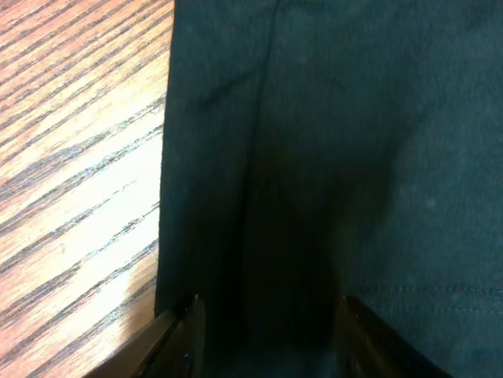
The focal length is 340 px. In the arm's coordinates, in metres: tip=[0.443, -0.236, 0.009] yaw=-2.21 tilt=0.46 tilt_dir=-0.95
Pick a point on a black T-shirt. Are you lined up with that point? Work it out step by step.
Black T-shirt: at (409, 158)
Spot straight below the gripper: (266, 310)
Gap right in the picture ≈ 0.041 m
Gap up in the picture ≈ 0.043 m
Picture right, in the arm's axes = (cos(yaw), sin(yaw)) = (cos(-2.21), sin(-2.21)) = (-0.597, -0.803)
Picture up, in the arm's axes = (-sin(yaw), cos(yaw)) = (0.803, -0.597)
Move = gap right × picture right + gap up × picture up = 0.041 × (-0.597, -0.803) + 0.043 × (0.803, -0.597) = (0.010, -0.059) m
Target = tip + move = (0.443, -0.236) + (0.010, -0.059) = (0.453, -0.295) m
Length of the move = √(0.010² + (-0.059)²) = 0.060 m
Lined up (within 0.02 m)? 0.060 ≥ 0.02, so no
